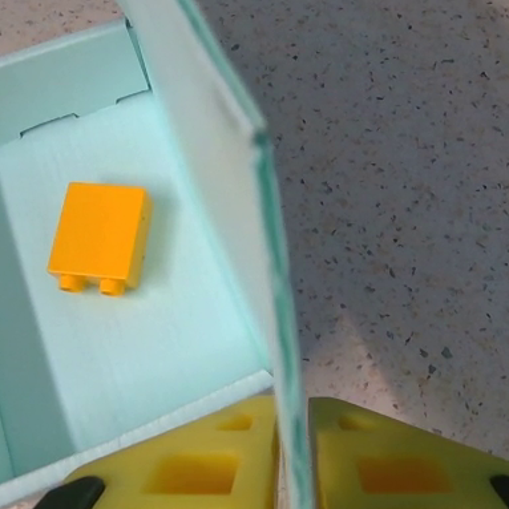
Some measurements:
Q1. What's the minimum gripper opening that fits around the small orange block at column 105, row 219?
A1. It measures about 3.3 centimetres.

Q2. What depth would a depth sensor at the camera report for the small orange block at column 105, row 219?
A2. Maybe 20.4 centimetres.

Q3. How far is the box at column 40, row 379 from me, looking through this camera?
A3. Maybe 19.7 centimetres.

